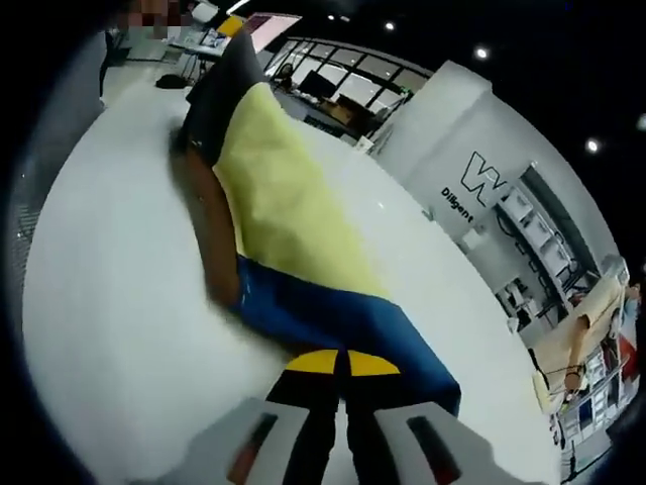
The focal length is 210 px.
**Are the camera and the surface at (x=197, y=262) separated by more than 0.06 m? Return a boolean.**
true

